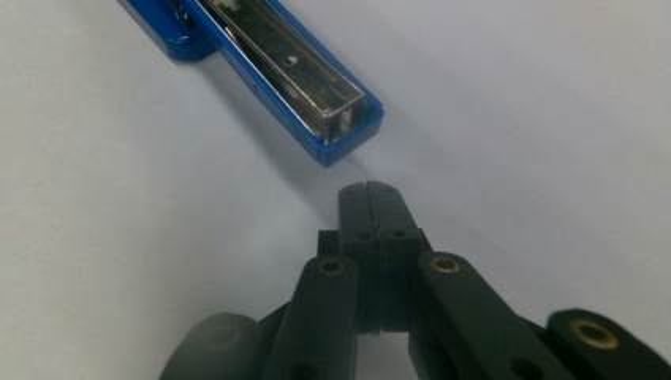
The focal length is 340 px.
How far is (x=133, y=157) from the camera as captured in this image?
12.9 centimetres

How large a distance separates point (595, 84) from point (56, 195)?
21.9 cm

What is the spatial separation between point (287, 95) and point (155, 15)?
8.5 centimetres

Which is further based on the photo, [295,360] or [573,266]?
[573,266]

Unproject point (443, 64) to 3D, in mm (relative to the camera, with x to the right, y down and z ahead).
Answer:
(47, -55, 148)

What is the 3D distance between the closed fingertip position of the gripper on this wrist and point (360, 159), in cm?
2.8

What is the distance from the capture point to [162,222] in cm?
12.0

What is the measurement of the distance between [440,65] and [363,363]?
0.397 feet

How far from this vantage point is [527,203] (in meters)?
0.127

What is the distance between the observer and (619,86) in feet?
0.482

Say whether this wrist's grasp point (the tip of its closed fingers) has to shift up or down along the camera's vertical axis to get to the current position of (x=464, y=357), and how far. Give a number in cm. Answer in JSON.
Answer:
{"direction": "down", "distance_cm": 1.7}

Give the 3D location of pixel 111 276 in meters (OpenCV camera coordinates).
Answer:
(-0.074, 0.028, 0.114)

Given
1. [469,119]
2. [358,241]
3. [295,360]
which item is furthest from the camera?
[469,119]

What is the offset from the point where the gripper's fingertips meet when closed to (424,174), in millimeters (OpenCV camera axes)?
(25, -14, 17)

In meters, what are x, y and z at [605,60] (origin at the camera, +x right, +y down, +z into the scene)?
(0.121, -0.058, 0.151)

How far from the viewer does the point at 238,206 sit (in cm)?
12.3

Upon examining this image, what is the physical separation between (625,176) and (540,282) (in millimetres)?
58

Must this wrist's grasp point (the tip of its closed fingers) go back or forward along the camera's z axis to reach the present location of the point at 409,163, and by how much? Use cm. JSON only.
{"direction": "forward", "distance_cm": 1.9}

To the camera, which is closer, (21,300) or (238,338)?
(238,338)

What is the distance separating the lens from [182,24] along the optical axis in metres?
0.137

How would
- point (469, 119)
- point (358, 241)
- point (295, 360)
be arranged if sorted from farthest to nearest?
point (469, 119), point (358, 241), point (295, 360)

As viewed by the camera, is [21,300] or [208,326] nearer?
[208,326]

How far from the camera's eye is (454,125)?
0.451 feet

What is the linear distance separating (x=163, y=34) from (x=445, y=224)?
0.132m

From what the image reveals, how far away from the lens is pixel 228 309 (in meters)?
0.111

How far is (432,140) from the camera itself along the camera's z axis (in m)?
0.135
